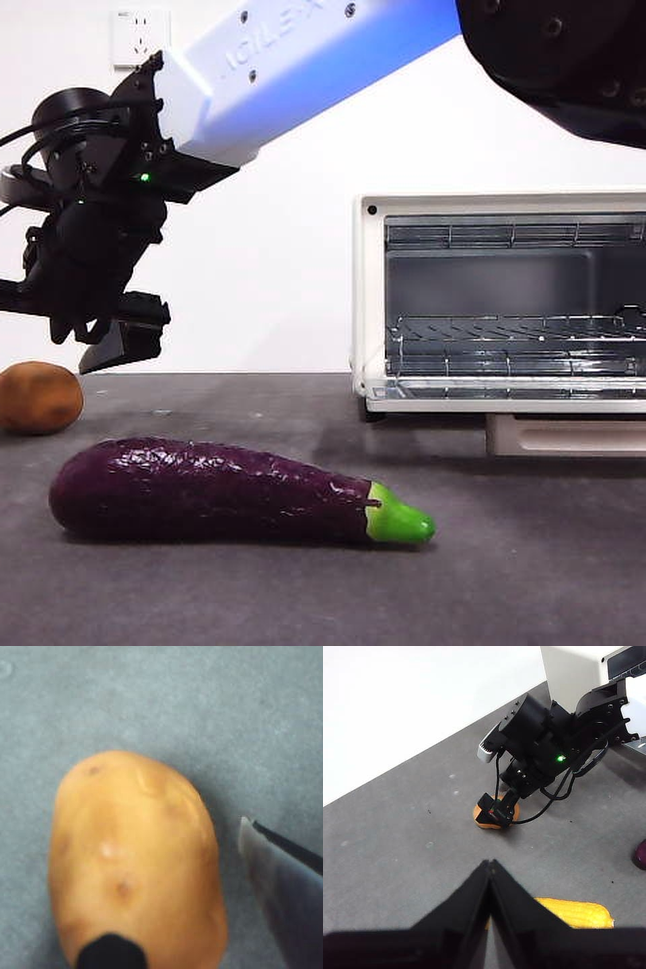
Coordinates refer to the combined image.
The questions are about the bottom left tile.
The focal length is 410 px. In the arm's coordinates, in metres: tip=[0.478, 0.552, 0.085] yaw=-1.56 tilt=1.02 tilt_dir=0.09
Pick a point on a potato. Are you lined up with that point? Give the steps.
Potato: at (135, 863)
Going straight down, the gripper lands at: (105, 827)
Error right in the image ≈ 0.009 m
Error up in the image ≈ -0.015 m
Image right, in the arm's axes = (cos(yaw), sin(yaw)) = (cos(-1.56), sin(-1.56)) = (0.011, -1.000)
Image up, in the arm's axes = (-sin(yaw), cos(yaw)) = (1.000, 0.011)
Move = error right × image right + error up × image up = 0.009 × (0.011, -1.000) + (-0.015) × (1.000, 0.011) = (-0.015, -0.009) m
Goal = tip + move = (0.478, 0.552) + (-0.015, -0.009) = (0.463, 0.543) m
Distance to move = √((-0.015)² + (-0.009)²) = 0.017 m
Lined up (within 0.02 m)? 0.017 < 0.02, so yes
